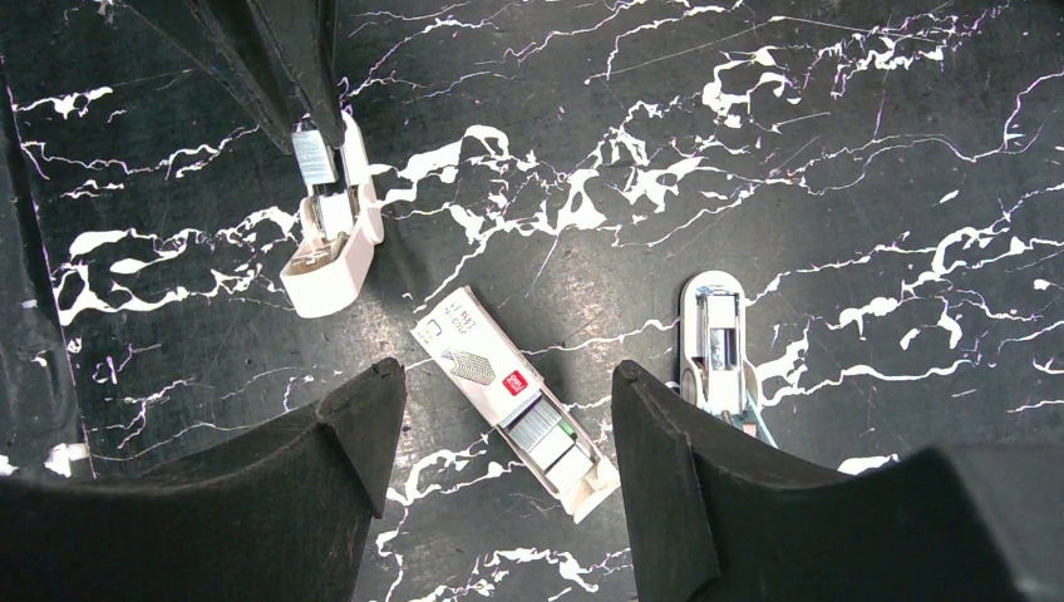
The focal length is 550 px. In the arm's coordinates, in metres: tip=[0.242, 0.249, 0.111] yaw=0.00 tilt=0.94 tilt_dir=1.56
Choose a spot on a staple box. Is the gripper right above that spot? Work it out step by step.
Staple box: pixel (474, 359)
Where the gripper would land: (509, 361)
Offset right in the image ≈ -0.014 m
Offset up in the image ≈ 0.001 m
Image right, in the arm's axes = (cos(yaw), sin(yaw)) = (cos(0.00), sin(0.00)) = (1.000, 0.000)
Image up, in the arm's axes = (-sin(yaw), cos(yaw)) = (0.000, 1.000)
Move = offset right × image right + offset up × image up = -0.014 × (1.000, 0.000) + 0.001 × (0.000, 1.000) = (-0.014, 0.001) m
Goal = tip + move = (0.242, 0.249) + (-0.014, 0.001) = (0.228, 0.250) m
Length of the move = √((-0.014)² + 0.001²) = 0.014 m
Lined up (within 0.02 m)? 0.014 < 0.02, so yes
